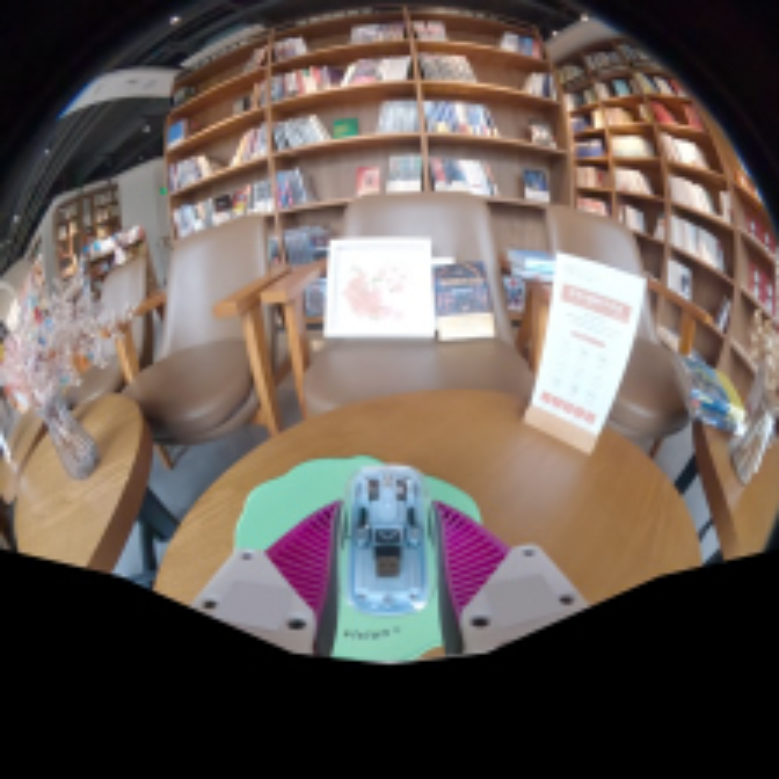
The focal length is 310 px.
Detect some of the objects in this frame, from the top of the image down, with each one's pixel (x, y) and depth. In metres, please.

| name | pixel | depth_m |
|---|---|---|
| book | [370, 179] | 1.594 |
| book | [533, 182] | 1.397 |
| brown leather chair | [457, 224] | 0.813 |
| white framed picture | [377, 286] | 0.821 |
| book | [464, 300] | 0.788 |
| white sign with stand | [592, 307] | 0.258 |
| brown leather chair | [213, 373] | 0.739 |
| green mat | [279, 506] | 0.290 |

